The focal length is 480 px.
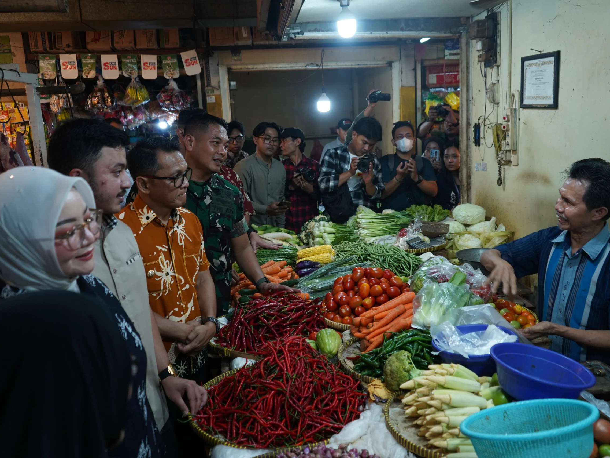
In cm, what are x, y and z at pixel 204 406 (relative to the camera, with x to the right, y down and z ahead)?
(-51, 90, 247)

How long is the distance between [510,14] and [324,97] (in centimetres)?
417

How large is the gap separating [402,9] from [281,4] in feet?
5.71

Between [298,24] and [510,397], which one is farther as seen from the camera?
[298,24]

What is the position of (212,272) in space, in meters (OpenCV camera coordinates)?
(-0.68, 0.32, 3.58)

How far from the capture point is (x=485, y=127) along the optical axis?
565 cm

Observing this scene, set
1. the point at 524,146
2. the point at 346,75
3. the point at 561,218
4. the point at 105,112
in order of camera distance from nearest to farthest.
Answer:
the point at 561,218
the point at 524,146
the point at 105,112
the point at 346,75

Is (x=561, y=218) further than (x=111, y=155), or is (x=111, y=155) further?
(x=561, y=218)

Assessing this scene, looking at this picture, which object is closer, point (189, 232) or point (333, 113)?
point (189, 232)

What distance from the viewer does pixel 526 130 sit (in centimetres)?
479

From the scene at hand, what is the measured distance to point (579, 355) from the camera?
282 cm

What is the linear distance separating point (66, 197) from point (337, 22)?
4.66 m

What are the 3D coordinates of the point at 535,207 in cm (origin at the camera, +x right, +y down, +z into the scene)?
(229, -21, 473)

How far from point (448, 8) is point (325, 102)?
3447mm

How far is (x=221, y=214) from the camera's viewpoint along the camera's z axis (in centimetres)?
354

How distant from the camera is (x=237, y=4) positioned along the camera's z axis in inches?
283

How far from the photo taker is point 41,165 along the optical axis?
548cm

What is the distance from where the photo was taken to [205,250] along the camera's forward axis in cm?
344

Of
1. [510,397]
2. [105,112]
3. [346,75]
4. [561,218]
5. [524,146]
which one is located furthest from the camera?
[346,75]

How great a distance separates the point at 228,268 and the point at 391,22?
155 inches

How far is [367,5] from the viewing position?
5.15 metres

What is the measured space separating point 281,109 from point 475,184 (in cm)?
764

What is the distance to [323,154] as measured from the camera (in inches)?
251
